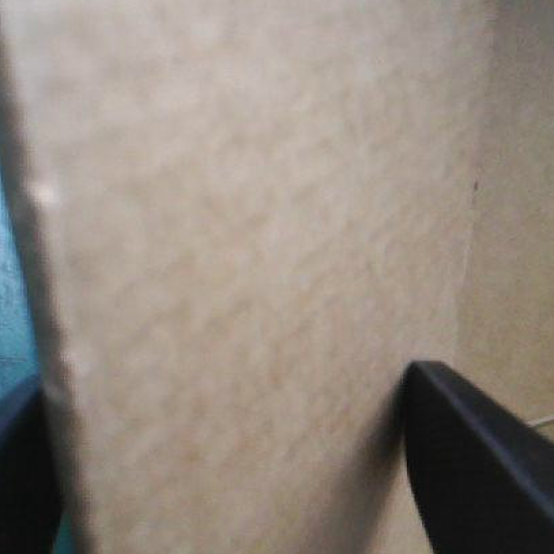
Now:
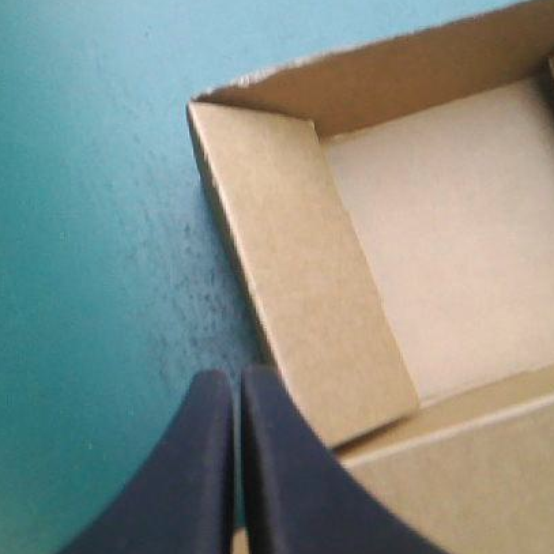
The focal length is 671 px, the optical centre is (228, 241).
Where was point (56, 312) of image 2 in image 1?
out of view
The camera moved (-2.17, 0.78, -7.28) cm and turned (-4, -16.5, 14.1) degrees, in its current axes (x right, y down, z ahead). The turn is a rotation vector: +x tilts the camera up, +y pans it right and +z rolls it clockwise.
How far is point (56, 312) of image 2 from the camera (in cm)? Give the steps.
In image 1: out of view, so can't triangulate
Estimated depth ≈ 40.2 cm
